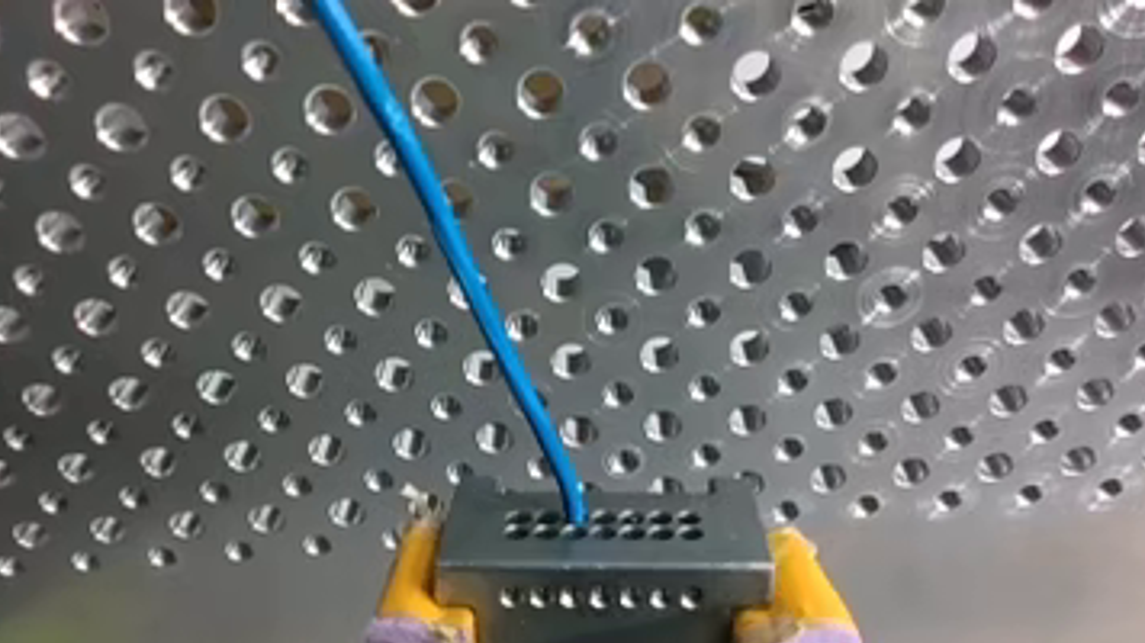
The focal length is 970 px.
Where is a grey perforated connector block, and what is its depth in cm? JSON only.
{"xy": [628, 586], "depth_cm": 11.6}
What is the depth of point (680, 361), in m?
0.216
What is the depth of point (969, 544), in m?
0.251
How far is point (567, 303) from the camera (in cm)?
20.7
